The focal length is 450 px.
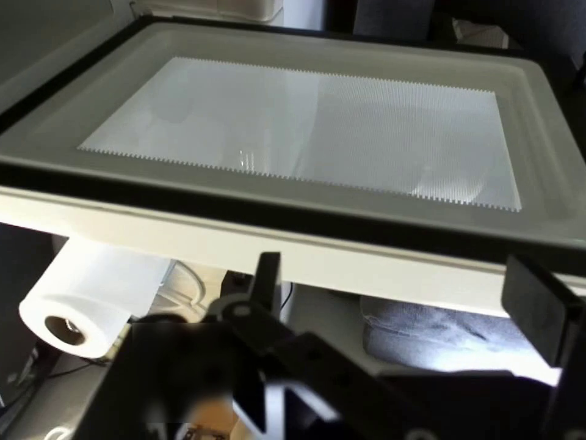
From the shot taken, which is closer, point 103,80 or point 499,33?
point 103,80

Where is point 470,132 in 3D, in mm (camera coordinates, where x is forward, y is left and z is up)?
(323, -130, 64)

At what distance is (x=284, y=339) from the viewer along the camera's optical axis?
0.098 metres

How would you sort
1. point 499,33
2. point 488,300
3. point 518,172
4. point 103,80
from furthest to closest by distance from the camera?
point 499,33 → point 103,80 → point 518,172 → point 488,300

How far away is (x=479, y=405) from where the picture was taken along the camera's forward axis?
0.085 m

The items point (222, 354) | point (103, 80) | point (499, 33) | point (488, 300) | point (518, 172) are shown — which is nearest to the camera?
point (222, 354)

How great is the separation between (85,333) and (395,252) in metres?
0.299

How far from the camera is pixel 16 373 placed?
2.479ft

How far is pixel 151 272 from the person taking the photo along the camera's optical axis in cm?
39.7

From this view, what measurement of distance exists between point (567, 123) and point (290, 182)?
21.0cm

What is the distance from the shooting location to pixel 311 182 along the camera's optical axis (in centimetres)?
26.3

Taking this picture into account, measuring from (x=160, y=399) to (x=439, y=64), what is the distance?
38.2cm

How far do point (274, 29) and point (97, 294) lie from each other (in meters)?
0.296

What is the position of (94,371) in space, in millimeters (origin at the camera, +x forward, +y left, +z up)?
(1035, 452, -346)

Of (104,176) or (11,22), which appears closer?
(104,176)

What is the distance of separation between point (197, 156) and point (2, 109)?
0.148 m

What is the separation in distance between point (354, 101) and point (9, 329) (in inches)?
26.15

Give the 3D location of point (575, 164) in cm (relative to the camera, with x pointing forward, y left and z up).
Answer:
(27.6, -17.8, 3.5)

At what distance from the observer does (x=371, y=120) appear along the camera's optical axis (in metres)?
0.331

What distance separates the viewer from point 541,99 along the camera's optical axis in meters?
0.342

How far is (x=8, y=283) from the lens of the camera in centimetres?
68.8

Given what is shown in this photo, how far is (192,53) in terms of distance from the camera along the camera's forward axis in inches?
16.28
